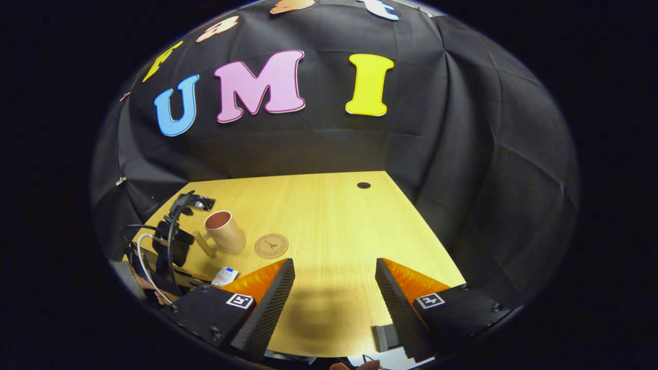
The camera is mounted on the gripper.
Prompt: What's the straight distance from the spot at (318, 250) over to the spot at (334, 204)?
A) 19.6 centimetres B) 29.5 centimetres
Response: A

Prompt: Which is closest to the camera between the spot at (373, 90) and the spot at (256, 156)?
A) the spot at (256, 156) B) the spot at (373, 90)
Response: B

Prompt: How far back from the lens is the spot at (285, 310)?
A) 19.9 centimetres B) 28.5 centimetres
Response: A

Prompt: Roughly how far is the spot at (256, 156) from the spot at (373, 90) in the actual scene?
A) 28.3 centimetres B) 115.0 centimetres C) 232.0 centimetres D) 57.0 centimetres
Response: D

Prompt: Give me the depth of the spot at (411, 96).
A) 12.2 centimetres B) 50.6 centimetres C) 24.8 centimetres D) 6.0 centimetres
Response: B

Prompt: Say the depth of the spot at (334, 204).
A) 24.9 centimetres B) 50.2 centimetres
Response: B

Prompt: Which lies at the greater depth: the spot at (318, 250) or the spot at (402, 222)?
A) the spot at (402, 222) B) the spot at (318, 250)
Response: A

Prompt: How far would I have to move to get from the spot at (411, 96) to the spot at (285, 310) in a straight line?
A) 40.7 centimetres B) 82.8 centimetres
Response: B

